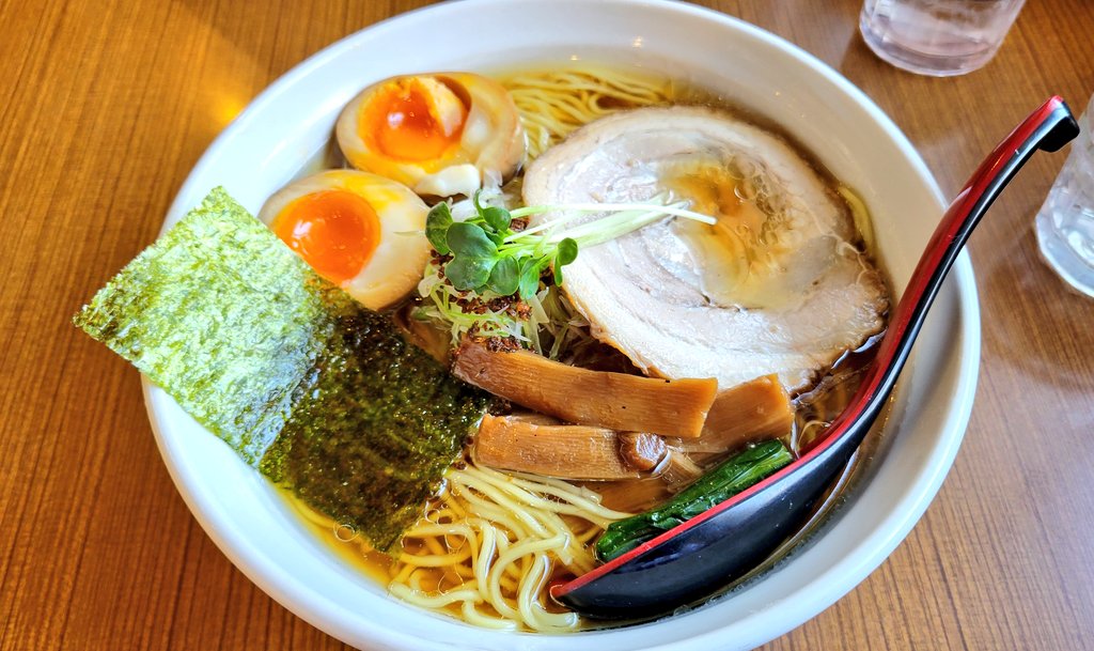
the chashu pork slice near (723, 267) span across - 7.7 cm.
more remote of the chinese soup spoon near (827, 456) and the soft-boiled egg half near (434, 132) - The soft-boiled egg half.
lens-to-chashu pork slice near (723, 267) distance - 29.0 cm.
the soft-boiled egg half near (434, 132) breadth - 3.7 cm.
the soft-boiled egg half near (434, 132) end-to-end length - 5.7 cm.
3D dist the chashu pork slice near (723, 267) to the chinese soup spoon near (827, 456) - 7.3 cm.
